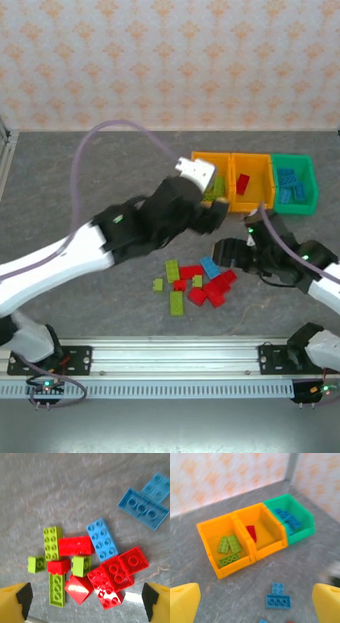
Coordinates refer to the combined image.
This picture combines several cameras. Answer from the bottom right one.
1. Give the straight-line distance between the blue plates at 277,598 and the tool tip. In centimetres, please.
30.8
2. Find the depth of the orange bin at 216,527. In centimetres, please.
47.1
